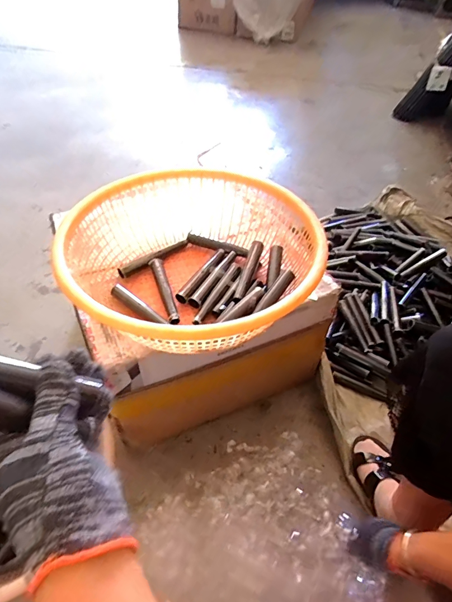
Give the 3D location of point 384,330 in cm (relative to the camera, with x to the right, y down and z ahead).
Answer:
(37.5, 7.1, 92.2)

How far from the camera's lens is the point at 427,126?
1887 millimetres

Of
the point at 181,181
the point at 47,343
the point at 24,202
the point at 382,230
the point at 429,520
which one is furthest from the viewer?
the point at 24,202

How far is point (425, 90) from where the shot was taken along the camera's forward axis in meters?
1.694

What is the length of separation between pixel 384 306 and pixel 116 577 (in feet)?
3.013

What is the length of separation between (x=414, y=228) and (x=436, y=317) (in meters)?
0.416

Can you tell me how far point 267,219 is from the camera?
0.757 m

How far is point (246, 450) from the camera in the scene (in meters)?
0.769

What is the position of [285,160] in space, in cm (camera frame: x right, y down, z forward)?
(23.1, -54.5, 156.3)

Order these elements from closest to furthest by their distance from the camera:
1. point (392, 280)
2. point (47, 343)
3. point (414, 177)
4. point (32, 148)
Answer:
point (47, 343) < point (392, 280) < point (414, 177) < point (32, 148)

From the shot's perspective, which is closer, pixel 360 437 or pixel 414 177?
pixel 360 437

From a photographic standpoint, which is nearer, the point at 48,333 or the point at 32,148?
the point at 48,333

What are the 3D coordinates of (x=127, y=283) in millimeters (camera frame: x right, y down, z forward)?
(-173, -29, 681)

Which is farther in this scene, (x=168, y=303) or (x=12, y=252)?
(x=12, y=252)

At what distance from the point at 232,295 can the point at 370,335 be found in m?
0.456

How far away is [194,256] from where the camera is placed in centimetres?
74.5

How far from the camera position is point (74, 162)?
159.8 centimetres

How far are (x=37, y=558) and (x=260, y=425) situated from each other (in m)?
0.676

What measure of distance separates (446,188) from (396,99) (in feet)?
3.497

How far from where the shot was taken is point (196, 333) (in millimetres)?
466

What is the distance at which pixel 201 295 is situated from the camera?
0.640 m

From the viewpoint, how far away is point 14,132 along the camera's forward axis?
1.836 m

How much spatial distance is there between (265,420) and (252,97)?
1.751 meters
